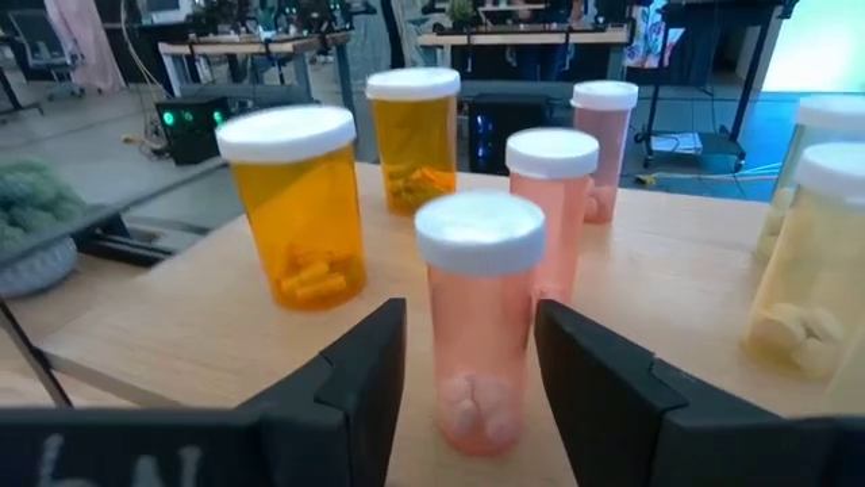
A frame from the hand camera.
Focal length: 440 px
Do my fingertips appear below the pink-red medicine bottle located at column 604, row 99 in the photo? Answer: yes
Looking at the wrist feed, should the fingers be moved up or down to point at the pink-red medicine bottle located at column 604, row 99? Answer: up
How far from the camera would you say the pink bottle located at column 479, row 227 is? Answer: approximately 0.089 metres
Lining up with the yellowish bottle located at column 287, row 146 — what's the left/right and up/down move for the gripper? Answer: left: 0.056 metres / up: 0.036 metres
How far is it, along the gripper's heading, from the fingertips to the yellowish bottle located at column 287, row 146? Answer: approximately 0.041 metres
